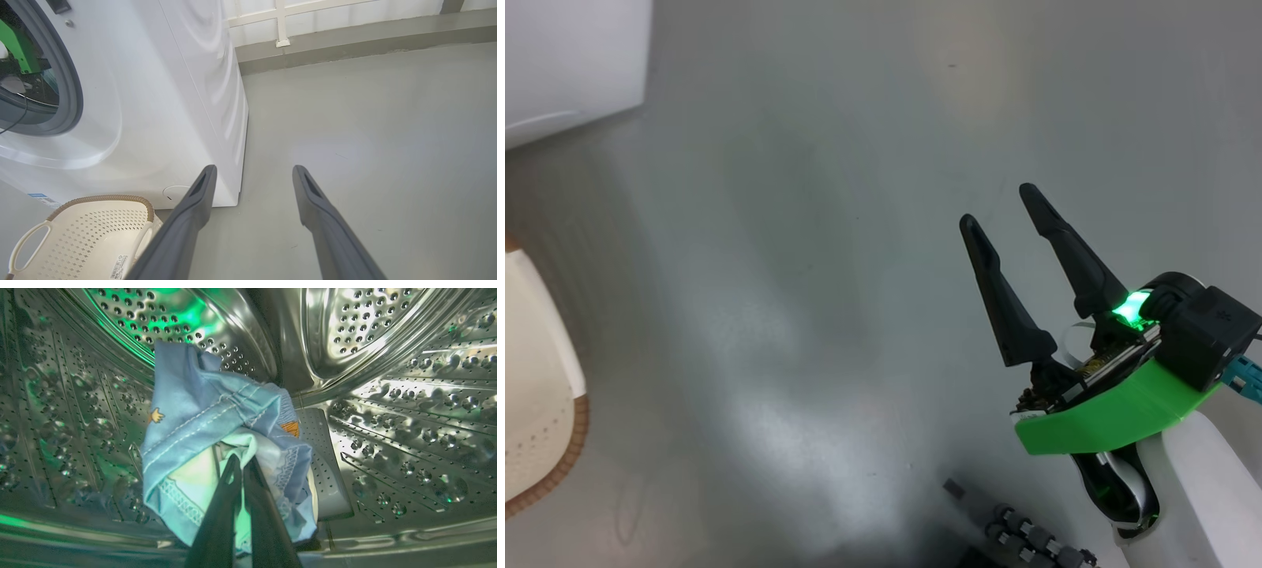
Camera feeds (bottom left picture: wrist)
**Question:** So how far away from us is point <450, 310> in this picture?
**Answer:** 19.1 cm

**Question:** What's the z-distance of point <450, 318> from the camera?
**Answer:** 19.2 cm

**Question:** what's the real distance point <450, 318> to point <450, 310>
**Answer:** 0.9 cm

